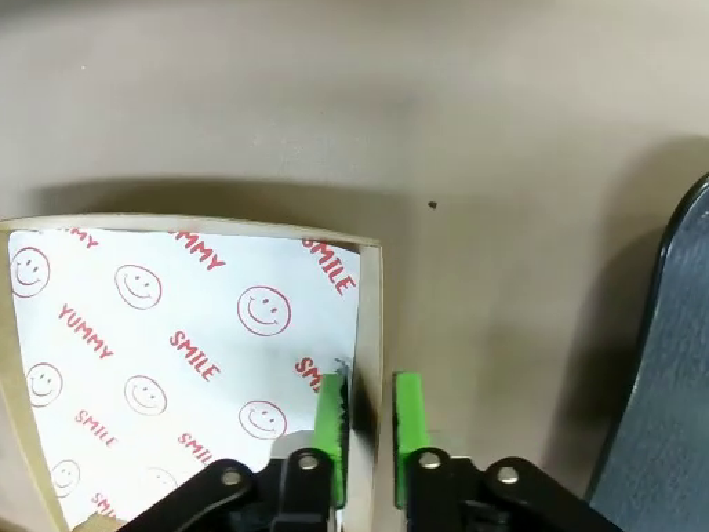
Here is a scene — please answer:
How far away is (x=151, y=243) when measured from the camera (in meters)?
0.151

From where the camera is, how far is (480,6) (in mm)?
126

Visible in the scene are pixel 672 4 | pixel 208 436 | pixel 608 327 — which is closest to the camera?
pixel 672 4

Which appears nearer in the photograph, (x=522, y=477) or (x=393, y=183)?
(x=522, y=477)

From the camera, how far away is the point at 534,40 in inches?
5.03

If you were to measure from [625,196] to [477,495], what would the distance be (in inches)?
3.94

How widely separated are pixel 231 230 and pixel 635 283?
0.130m

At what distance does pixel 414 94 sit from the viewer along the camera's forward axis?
0.444 feet

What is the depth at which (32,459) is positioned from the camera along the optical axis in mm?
166

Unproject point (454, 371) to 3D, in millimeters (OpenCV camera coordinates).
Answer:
(33, 35, 161)

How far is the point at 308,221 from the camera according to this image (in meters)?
0.149

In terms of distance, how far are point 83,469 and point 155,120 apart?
5.72 inches

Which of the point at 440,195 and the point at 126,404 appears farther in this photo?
the point at 126,404

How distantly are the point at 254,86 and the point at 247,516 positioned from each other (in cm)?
11.4

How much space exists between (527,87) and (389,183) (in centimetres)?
5.0

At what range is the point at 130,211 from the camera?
15.1 centimetres

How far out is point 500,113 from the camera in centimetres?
13.5

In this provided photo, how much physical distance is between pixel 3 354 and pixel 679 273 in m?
0.240

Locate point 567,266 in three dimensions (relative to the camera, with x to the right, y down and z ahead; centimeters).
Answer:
(6.7, 0.0, 14.7)

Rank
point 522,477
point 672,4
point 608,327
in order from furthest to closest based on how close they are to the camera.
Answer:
point 608,327, point 672,4, point 522,477

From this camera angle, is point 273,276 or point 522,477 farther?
point 273,276

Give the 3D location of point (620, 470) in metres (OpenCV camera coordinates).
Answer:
(0.104, 0.080, 0.165)

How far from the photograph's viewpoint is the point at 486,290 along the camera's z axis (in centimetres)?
15.1
